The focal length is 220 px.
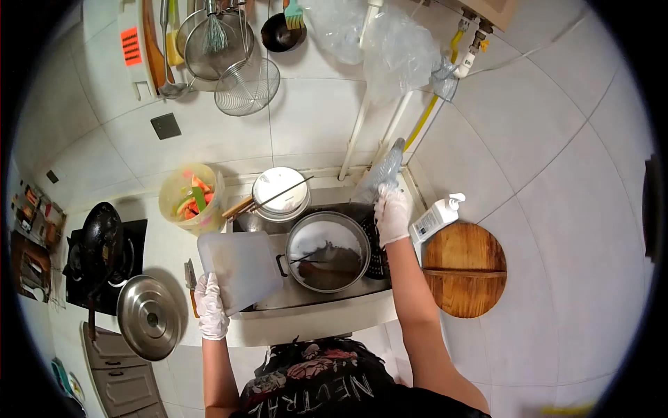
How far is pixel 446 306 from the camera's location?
0.63 m

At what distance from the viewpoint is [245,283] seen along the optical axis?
416mm

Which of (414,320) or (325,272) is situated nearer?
(414,320)

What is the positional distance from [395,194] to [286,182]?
418 millimetres

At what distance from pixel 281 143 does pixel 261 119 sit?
0.445 feet

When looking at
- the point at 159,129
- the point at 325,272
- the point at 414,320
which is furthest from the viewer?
the point at 325,272

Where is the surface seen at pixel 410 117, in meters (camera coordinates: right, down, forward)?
(0.289, -0.339, 0.711)

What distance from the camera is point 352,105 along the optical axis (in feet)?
2.00

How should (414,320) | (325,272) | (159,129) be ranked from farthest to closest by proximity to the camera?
(325,272) > (159,129) > (414,320)

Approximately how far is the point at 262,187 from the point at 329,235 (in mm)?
344

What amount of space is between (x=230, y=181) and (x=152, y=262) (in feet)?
1.49

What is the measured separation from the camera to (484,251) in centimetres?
52.0

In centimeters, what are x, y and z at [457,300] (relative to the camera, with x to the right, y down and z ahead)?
(42.3, 30.9, 58.8)

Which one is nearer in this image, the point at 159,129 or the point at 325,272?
the point at 159,129

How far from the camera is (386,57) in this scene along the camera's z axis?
0.28 meters

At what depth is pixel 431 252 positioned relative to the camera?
0.71 meters

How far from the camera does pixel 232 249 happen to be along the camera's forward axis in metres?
0.43

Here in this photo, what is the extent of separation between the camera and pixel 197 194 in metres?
0.56

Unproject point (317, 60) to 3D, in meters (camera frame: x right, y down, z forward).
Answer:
(-0.038, -0.368, 0.439)

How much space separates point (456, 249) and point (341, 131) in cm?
55.2

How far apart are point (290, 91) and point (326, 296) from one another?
75.1 centimetres

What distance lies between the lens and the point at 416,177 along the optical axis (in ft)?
2.91
